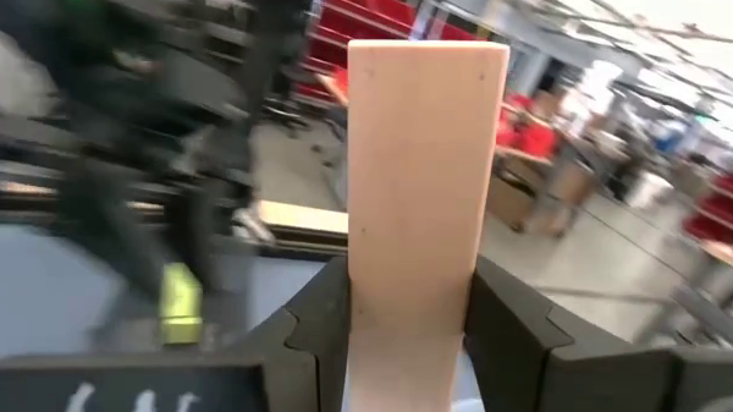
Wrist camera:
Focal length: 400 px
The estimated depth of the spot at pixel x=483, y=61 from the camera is 74 millimeters.
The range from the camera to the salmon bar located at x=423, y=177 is 83 millimeters.
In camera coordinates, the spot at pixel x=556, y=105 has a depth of 3271 millimeters.
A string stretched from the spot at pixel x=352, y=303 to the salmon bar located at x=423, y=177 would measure 36 millimeters.
